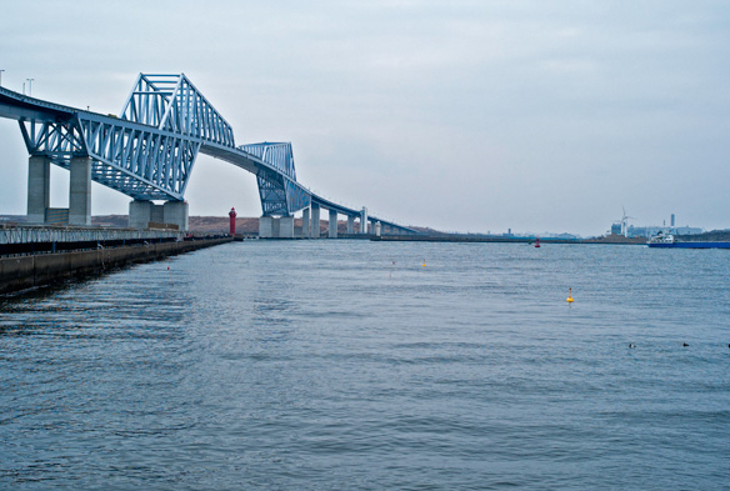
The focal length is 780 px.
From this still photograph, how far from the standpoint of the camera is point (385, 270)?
71445 mm

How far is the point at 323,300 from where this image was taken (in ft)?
125

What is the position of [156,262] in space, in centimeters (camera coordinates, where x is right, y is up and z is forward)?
(-2065, -174, 7711)

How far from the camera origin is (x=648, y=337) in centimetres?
2621

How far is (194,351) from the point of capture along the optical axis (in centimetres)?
2114

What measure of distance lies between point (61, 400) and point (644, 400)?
1152 centimetres

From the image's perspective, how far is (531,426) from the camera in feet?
44.1

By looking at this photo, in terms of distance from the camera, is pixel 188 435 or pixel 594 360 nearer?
pixel 188 435

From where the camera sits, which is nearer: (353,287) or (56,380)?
(56,380)

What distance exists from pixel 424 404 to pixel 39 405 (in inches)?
282

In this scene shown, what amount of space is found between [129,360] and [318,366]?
4762 mm

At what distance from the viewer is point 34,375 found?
1712 centimetres

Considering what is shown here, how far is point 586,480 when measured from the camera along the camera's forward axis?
35.1 feet

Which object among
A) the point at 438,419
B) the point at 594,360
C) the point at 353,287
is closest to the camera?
the point at 438,419

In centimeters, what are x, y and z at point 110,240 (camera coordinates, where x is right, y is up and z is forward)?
(-2296, 45, 7017)

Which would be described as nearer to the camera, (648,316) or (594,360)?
(594,360)

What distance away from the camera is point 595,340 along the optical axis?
2514 centimetres

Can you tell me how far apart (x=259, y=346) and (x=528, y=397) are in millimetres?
9093

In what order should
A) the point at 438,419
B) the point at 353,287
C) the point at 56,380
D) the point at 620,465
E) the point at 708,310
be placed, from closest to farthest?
the point at 620,465 < the point at 438,419 < the point at 56,380 < the point at 708,310 < the point at 353,287

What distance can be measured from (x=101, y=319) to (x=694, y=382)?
19.8m

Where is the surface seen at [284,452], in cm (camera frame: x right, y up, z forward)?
(-121, -311, 1166)

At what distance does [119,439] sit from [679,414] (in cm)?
1016

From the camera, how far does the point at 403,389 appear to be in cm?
1636
